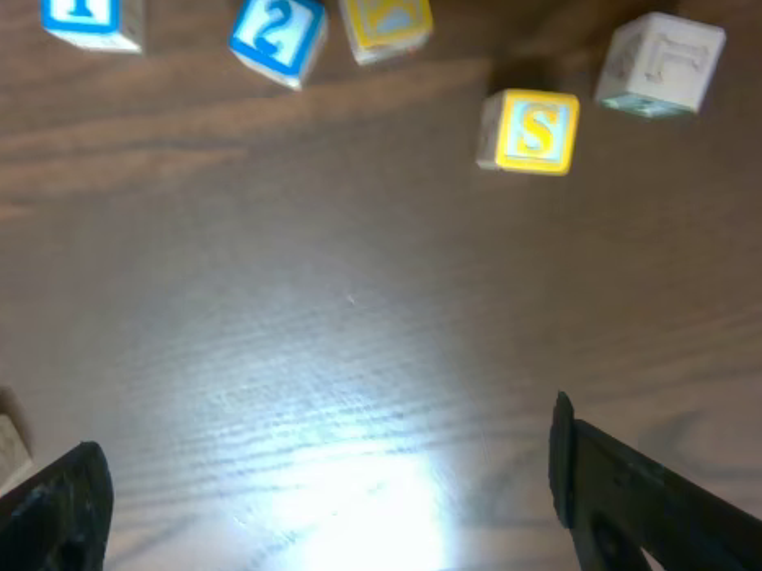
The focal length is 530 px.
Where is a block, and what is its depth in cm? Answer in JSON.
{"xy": [663, 53], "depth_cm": 20.4}
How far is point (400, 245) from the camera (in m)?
0.25
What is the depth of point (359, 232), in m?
0.25
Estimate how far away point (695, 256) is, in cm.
25.2
